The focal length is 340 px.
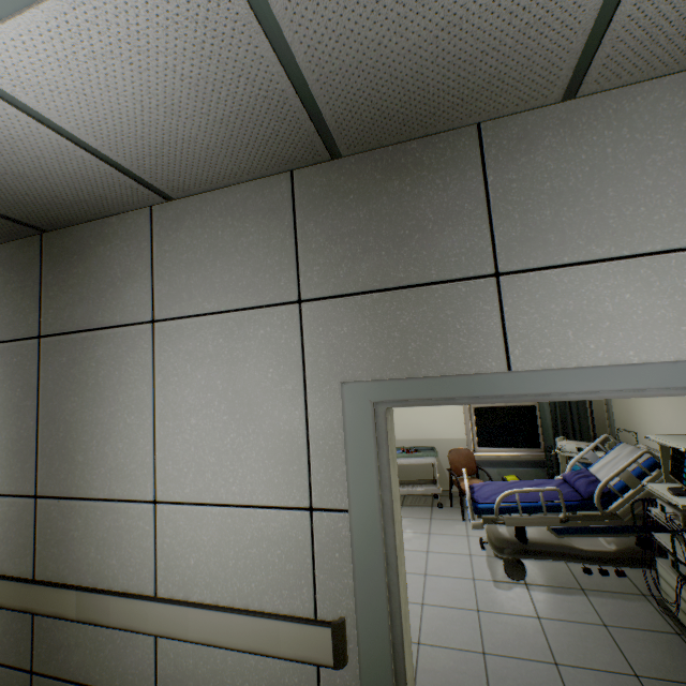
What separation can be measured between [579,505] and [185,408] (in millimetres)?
3747

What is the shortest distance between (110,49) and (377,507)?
6.29 ft

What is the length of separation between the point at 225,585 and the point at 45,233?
97.3 inches

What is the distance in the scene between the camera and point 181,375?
189 centimetres

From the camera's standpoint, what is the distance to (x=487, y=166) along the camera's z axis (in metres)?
1.52

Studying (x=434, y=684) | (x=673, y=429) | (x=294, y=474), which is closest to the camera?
(x=294, y=474)

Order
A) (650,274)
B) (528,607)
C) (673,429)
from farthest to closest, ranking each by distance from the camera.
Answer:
(673,429) > (528,607) > (650,274)

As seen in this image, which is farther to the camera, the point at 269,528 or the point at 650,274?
the point at 269,528

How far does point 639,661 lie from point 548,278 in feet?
10.3

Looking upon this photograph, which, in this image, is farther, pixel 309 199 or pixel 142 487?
pixel 142 487

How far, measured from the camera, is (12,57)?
1.09 metres

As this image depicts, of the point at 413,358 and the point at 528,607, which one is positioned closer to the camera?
the point at 413,358

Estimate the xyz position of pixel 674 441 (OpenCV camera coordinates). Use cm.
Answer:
(274, 81, 284)

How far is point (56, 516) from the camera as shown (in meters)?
2.07

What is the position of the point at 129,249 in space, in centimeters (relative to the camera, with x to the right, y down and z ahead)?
(-129, -57, 207)

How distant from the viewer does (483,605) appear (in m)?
3.23

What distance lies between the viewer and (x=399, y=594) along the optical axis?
147 cm

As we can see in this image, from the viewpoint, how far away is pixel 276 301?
176 cm

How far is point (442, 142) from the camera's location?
158 centimetres

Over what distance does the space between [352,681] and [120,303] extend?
2.27m

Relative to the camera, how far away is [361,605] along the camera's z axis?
1490 mm

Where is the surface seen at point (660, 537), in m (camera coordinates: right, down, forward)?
(2.73, 1.67, 2.95)

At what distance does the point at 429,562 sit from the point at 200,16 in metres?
4.85
